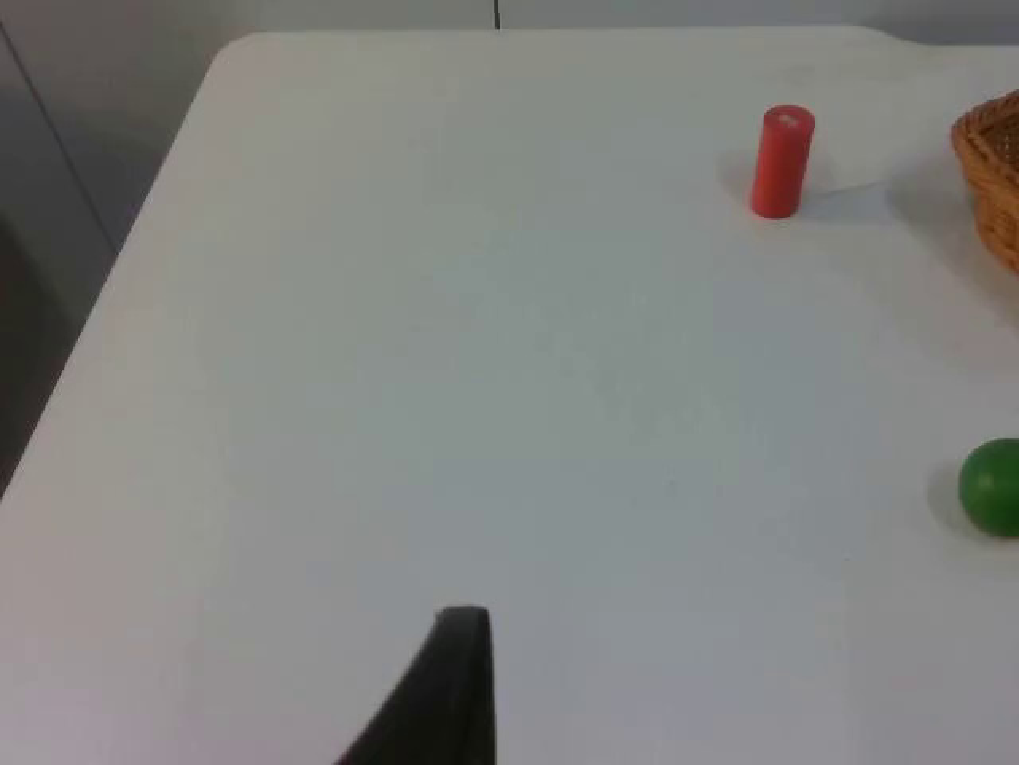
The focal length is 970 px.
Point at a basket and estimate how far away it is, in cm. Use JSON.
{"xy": [984, 134], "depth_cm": 60.0}
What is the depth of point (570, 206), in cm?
61.8
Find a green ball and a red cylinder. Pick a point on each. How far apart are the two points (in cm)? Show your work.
Green ball: pixel (989, 477), depth ~ 43.0 cm
Red cylinder: pixel (787, 131), depth ~ 56.0 cm
Gap across the image ~ 19.4 cm
Depth gap = 56.0 - 43.0 = 13.0 cm
Straight-line distance = sqrt(gap across the image**2 + depth gap**2) = sqrt(19.4**2 + 13.0**2) = 23.4 cm
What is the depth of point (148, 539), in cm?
46.6
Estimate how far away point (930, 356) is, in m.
0.52
